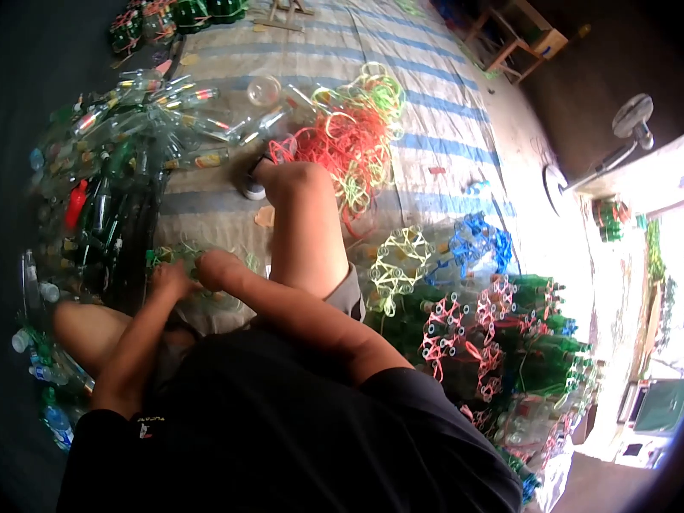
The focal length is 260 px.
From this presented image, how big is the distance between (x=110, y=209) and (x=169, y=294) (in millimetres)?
636

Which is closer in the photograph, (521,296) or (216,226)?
(216,226)

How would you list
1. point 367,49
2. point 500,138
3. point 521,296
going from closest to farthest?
point 521,296
point 367,49
point 500,138

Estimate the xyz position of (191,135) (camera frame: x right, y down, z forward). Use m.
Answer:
(-0.555, -0.454, 0.791)

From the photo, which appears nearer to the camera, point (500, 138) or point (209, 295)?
point (209, 295)

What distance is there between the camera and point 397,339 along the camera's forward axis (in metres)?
0.79

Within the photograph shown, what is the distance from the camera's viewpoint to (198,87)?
2.773 ft

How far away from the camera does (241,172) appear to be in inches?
34.38

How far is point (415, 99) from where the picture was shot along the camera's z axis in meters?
1.12

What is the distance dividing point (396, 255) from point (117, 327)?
714 mm

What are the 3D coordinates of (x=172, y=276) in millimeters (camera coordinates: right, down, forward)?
(-368, 48, 488)

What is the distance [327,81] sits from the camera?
1.02 m

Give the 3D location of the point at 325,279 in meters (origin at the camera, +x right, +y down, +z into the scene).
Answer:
(-0.028, 0.040, 0.447)

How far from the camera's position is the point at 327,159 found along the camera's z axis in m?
0.85

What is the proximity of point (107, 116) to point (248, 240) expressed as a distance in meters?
0.82

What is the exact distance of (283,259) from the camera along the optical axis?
46.3 cm

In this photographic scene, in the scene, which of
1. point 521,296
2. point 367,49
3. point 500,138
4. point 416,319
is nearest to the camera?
point 416,319

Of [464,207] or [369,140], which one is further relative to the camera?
[464,207]

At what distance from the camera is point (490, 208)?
1136 mm

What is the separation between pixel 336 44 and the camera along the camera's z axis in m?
1.07

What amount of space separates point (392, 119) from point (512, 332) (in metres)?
1.03

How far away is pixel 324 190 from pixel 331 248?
101 mm

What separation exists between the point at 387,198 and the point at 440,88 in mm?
844
